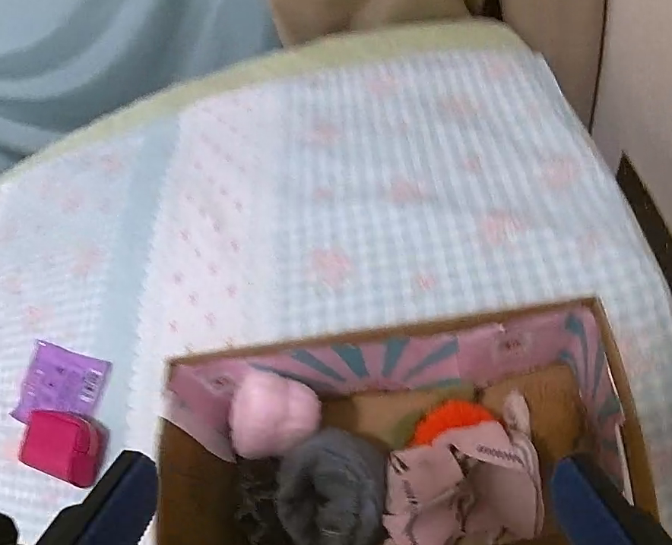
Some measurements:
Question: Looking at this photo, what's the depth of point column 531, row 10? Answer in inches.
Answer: 24.7 inches

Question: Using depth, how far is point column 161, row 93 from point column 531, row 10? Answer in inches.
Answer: 25.7 inches

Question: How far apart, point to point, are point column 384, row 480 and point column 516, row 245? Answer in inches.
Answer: 9.9 inches

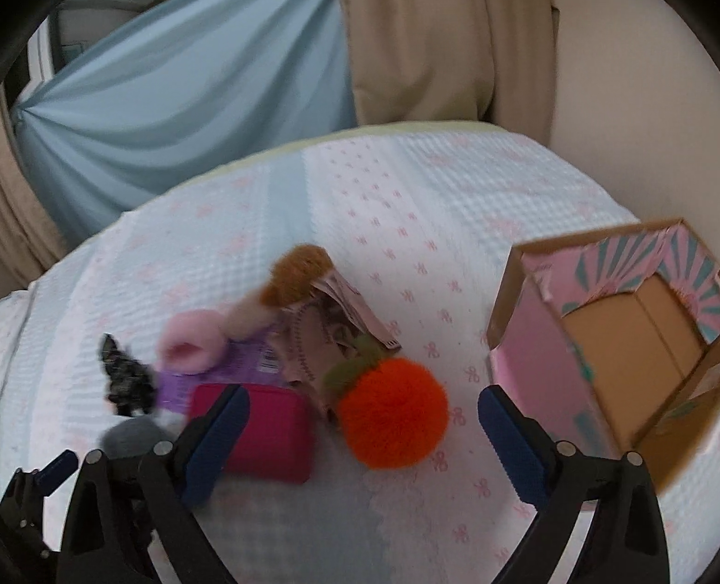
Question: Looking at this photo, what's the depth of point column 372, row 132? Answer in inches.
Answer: 22.5 inches

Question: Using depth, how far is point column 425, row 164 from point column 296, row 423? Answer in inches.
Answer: 16.7 inches

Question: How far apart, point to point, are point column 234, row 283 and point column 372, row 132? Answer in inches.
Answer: 18.6 inches

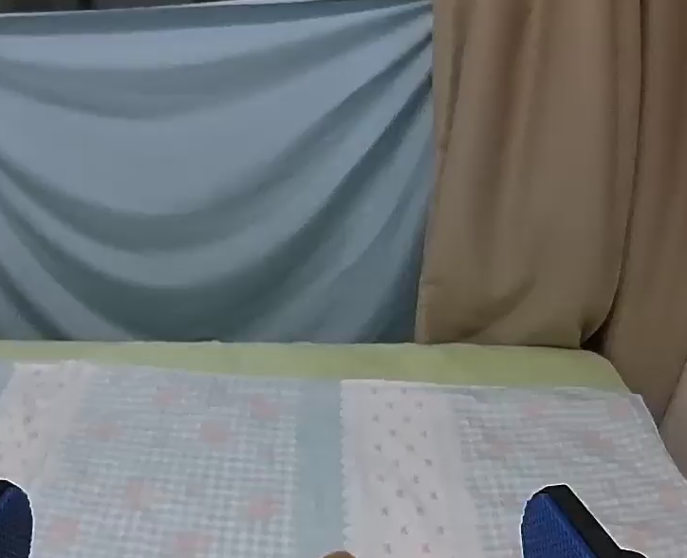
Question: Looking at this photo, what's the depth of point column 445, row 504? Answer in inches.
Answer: 29.4 inches

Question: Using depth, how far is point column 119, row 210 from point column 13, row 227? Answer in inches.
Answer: 9.7 inches

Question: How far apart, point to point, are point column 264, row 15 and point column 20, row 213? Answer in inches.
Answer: 24.5 inches

